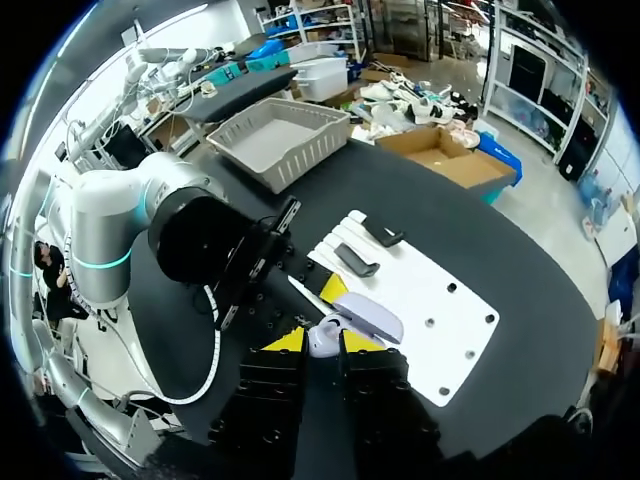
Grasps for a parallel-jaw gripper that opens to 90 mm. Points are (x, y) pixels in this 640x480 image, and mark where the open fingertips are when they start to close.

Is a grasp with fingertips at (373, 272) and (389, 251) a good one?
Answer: No

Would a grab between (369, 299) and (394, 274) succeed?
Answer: No

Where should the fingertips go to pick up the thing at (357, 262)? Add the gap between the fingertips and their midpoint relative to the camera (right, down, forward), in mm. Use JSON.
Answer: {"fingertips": [[346, 277], [364, 255]], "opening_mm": 42, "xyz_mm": [44, 21, 295]}

